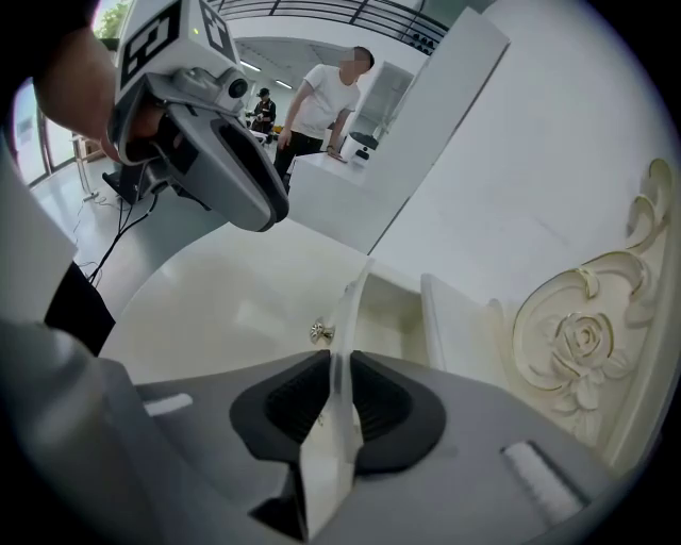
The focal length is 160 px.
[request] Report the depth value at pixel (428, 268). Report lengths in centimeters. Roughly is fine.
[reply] Close to 42 cm.
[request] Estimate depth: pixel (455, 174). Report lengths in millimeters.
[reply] About 429 mm from the camera.
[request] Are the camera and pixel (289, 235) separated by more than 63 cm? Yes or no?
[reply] no
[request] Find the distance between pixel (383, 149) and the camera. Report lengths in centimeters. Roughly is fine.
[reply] It's about 62 cm away.
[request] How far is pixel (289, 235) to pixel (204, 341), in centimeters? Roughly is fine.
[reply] Approximately 22 cm.
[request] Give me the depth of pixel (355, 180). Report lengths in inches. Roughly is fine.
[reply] The camera is 32 in from pixel (355, 180).
